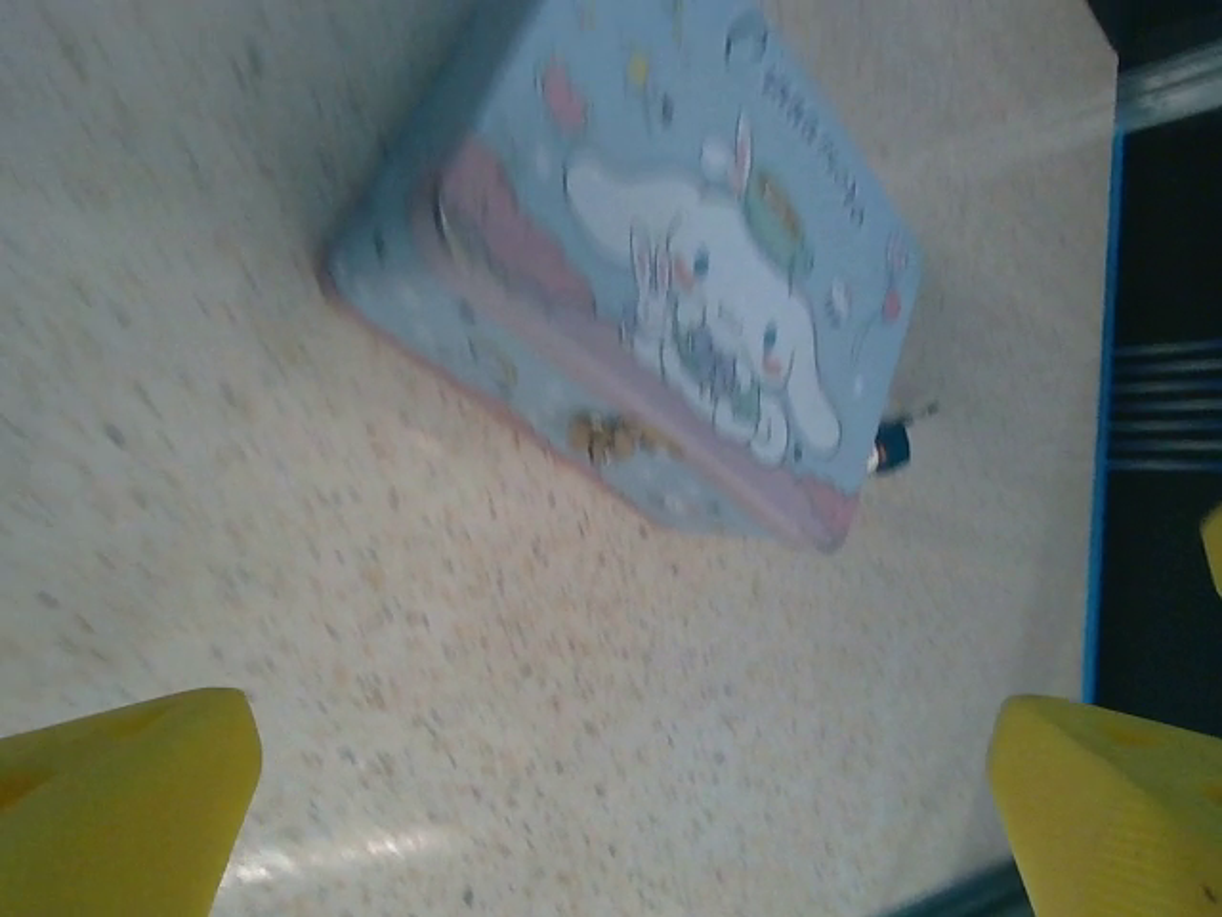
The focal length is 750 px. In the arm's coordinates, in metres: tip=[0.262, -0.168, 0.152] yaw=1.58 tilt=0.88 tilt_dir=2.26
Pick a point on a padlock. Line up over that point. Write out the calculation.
Padlock: at (892, 446)
Spot straight below the gripper: (257, 597)
Error right in the picture ≈ 0.315 m
Error up in the picture ≈ 0.051 m
Picture right, in the arm's axes = (cos(yaw), sin(yaw)) = (cos(1.58), sin(1.58)) = (-0.009, 1.000)
Picture up, in the arm's axes = (-sin(yaw), cos(yaw)) = (-1.000, -0.009)
Move = error right · picture right + error up · picture up = 0.315 · (-0.009, 1.000) + 0.051 · (-1.000, -0.009) = (-0.054, 0.315) m
New position = tip + move = (0.262, -0.168) + (-0.054, 0.315) = (0.208, 0.147) m
Length of the move = √((-0.054)² + 0.315²) = 0.320 m
Lined up before moving (within 0.02 m)? 0.320 ≥ 0.02, so no
